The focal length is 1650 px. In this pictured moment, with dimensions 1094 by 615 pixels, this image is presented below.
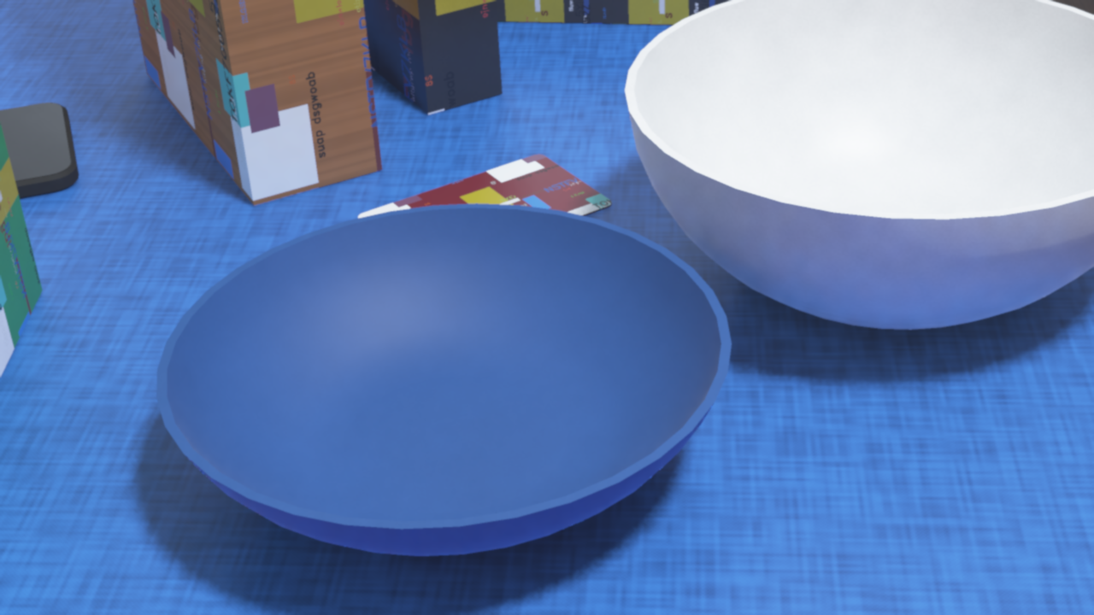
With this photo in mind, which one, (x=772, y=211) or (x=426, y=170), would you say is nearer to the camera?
(x=772, y=211)

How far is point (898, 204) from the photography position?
0.627 meters

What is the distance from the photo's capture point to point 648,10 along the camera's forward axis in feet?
2.582

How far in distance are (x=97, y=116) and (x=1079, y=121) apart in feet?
1.365

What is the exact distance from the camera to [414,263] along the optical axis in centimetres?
56.5

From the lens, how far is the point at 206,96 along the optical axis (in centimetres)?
67.5

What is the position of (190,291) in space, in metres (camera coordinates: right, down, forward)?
(-0.131, -0.006, 0.606)

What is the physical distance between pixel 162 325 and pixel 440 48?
191 mm

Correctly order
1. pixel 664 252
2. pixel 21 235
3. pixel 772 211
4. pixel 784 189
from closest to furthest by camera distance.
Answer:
pixel 772 211
pixel 664 252
pixel 21 235
pixel 784 189

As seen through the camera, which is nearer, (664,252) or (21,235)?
(664,252)

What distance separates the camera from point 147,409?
0.544 m

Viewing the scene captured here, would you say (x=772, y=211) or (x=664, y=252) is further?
(x=664, y=252)

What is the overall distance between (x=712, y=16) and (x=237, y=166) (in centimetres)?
19.8

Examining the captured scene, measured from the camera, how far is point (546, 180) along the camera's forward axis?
66.3 cm

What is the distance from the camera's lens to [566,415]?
52.3 centimetres

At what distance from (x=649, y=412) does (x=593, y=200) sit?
159 millimetres

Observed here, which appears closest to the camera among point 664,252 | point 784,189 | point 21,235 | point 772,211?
point 772,211

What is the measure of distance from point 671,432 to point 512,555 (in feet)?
0.192

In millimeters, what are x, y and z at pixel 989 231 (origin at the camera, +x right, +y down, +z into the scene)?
(130, -22, 486)

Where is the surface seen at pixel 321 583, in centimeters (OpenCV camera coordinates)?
(-6.4, 7.8, 46.8)

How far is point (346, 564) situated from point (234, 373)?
81 mm

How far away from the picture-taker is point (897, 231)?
0.487 m

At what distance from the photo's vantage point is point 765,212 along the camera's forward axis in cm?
50.2
